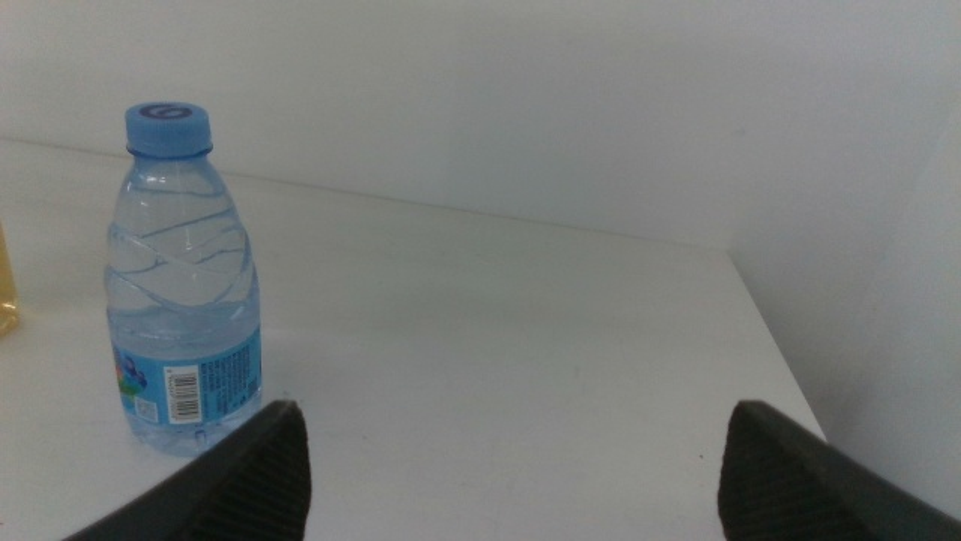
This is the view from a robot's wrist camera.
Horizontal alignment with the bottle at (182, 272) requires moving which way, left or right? Left
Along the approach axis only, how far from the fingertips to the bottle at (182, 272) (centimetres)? 16.9 cm
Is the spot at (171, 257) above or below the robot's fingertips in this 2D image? Above
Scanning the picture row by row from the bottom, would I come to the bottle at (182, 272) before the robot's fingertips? No
